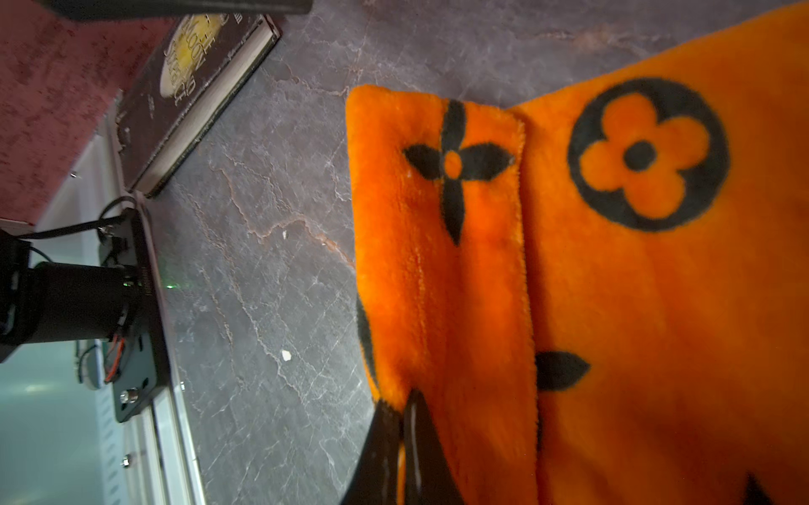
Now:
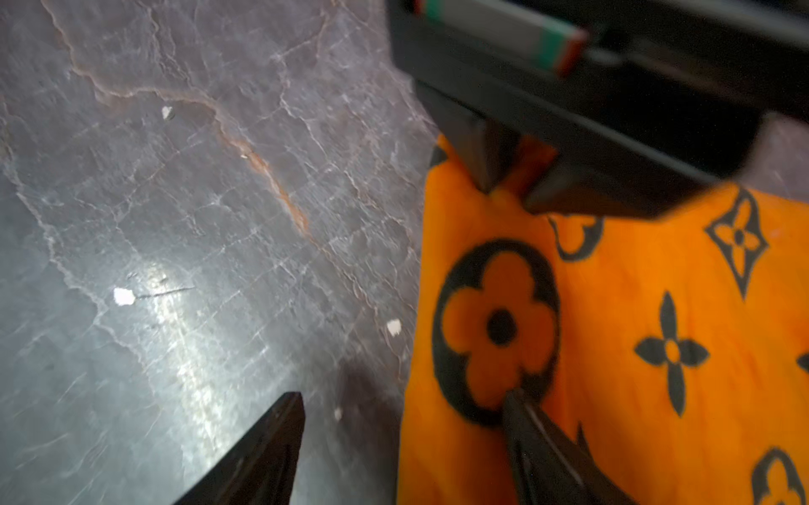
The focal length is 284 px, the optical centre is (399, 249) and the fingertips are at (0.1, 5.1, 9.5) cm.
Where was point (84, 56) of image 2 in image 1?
[251, 222]
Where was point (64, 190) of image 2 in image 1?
[256, 299]
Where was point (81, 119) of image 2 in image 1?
[255, 257]
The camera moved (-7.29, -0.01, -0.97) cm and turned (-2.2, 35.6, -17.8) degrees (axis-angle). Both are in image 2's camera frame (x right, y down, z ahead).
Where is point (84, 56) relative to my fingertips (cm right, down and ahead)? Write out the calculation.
Same point in image 1: (251, 222)
Lens distortion: small
Without the rotation = (251, 222) rotated by (2.2, -35.6, 17.8) degrees = (-116, 51)
Shift in x = -116 - 84 = -200 px
Pixels from centre = -116 - 399 = -515 px
Depth = (focal length * move right - pixels from centre * move ahead) / shift = (284 * (-7.29) - (-515) * (-0.97)) / (-200) = (-2070.36 - 499.55) / (-200) = -2569.91 / (-200) = 12.8 cm
Right of the camera: about -14.3 cm
Down from the camera: about -8.2 cm
Offset = (right, down, depth) - fingertips = (-14.3, -8.2, 12.8) - (0.1, 5.1, 9.5) = (-14.4, -13.3, 3.3) cm
Is that point where the fingertips would close? no
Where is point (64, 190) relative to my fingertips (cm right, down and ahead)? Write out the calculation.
Same point in image 1: (256, 299)
Lens distortion: small
Without the rotation = (256, 299) rotated by (2.2, -35.6, 17.8) degrees = (-158, 194)
Shift in x = -158 - 64 = -222 px
Pixels from centre = -158 - 399 = -557 px
Depth = (focal length * move right - pixels from centre * move ahead) / shift = (284 * (-7.29) - (-557) * (-0.97)) / (-222) = (-2070.36 - 540.29) / (-222) = -2610.65 / (-222) = 11.8 cm
Right of the camera: about -14.0 cm
Down from the camera: about -2.3 cm
Offset = (right, down, depth) - fingertips = (-14.0, -2.3, 11.8) - (0.1, 5.1, 9.5) = (-14.1, -7.4, 2.3) cm
Is that point where the fingertips would close? no
